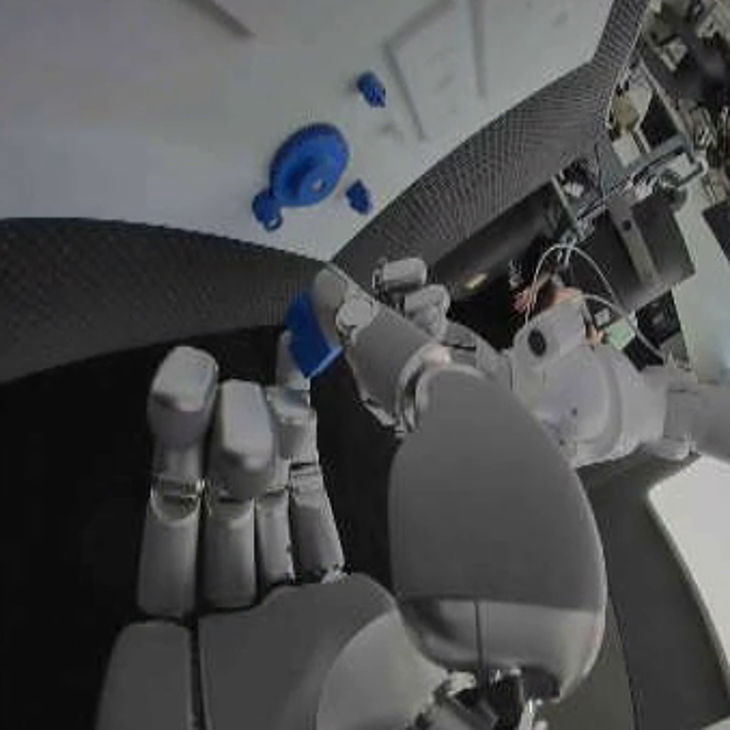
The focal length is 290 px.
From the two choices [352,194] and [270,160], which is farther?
[352,194]

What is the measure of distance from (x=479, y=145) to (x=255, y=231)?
275mm

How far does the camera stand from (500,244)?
1335mm

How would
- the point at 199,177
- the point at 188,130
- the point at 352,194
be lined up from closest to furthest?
the point at 188,130 < the point at 199,177 < the point at 352,194

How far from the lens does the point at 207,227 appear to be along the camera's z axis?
0.191 metres

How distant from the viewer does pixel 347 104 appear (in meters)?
0.172

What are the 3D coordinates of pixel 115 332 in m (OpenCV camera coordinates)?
(-0.222, -0.031, 0.201)

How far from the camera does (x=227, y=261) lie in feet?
0.809

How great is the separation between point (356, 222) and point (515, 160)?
288 millimetres

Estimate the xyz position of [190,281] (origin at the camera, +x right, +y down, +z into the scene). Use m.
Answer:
(-0.156, -0.065, 0.230)

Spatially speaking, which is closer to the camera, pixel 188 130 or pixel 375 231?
pixel 188 130

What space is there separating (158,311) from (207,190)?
0.399 feet

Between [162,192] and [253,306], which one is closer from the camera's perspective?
[162,192]

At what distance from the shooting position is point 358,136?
206mm

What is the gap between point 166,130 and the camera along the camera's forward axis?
11.1 cm

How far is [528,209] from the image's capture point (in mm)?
1201

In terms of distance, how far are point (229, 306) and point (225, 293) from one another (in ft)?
0.095

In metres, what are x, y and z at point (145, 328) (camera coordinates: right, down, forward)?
(-0.212, -0.035, 0.232)

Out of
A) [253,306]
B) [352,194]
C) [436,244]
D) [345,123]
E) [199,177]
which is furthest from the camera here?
[436,244]

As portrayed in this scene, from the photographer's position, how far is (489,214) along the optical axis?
1.896 ft

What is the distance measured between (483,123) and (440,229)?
0.250 m

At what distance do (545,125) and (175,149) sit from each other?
1.472 feet

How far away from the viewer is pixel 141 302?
0.201m
